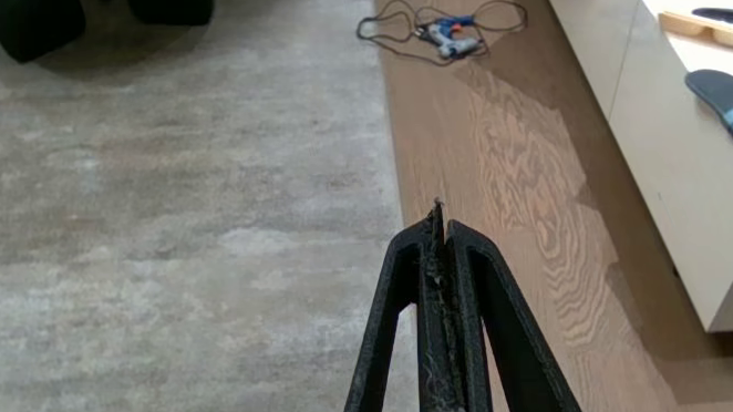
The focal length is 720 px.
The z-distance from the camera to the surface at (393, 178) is 161 cm.
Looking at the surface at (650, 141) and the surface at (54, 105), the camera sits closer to the surface at (650, 141).
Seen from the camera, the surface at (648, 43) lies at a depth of 131 cm.
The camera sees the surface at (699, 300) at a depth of 116 cm.
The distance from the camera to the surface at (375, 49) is 199 cm.
